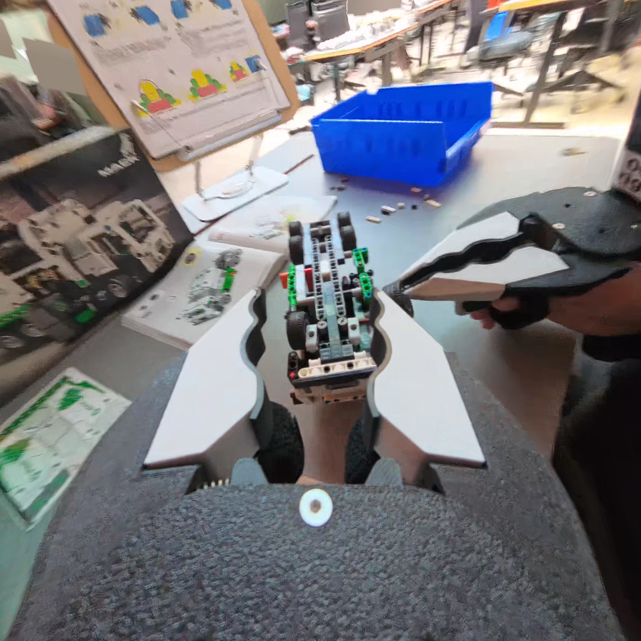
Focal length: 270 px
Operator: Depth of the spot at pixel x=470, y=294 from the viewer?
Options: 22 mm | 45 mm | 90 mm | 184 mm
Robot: 184 mm
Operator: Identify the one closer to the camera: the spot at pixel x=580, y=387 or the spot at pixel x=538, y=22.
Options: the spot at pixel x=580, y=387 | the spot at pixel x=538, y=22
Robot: the spot at pixel x=580, y=387
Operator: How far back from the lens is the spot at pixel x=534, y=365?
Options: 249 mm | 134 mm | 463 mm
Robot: 249 mm
